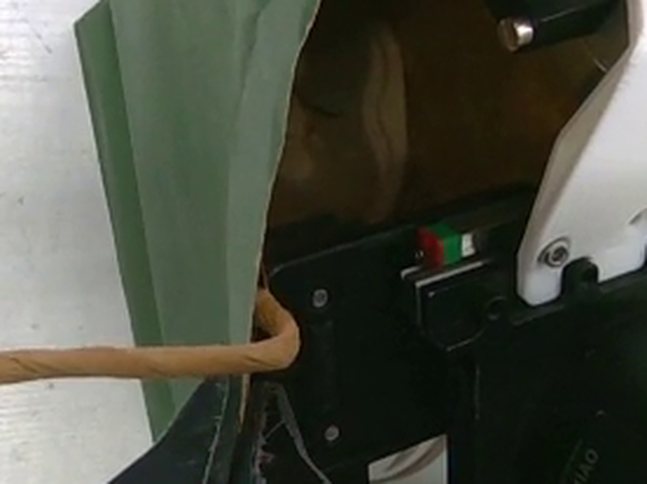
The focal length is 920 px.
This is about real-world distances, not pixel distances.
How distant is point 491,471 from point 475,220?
47 mm

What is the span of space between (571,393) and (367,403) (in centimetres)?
3.8

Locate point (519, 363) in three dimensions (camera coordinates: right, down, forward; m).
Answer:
(0.036, 0.022, 0.168)

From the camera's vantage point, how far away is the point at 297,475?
0.322 feet

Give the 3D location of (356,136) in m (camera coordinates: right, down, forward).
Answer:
(0.012, -0.038, 0.343)

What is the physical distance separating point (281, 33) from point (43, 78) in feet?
0.766

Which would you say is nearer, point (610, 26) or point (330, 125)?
point (610, 26)

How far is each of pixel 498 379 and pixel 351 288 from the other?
3.1 centimetres

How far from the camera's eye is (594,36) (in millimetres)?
151

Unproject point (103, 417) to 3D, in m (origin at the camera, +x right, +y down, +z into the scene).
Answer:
(-0.090, 0.072, 0.371)

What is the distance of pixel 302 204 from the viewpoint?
1.151ft

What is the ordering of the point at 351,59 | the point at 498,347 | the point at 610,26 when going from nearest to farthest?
the point at 610,26, the point at 498,347, the point at 351,59

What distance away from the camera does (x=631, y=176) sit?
0.160 m

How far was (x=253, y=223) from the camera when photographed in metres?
0.145

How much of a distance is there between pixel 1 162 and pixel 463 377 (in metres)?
0.237

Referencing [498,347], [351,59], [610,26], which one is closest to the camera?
[610,26]

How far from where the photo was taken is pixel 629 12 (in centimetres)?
14.1

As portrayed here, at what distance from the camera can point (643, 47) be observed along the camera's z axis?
0.139 m

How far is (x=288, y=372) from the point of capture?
0.169m

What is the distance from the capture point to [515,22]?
144 millimetres

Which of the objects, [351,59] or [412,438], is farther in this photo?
[351,59]

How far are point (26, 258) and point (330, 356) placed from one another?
216 mm

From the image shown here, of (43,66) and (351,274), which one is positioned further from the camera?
(43,66)
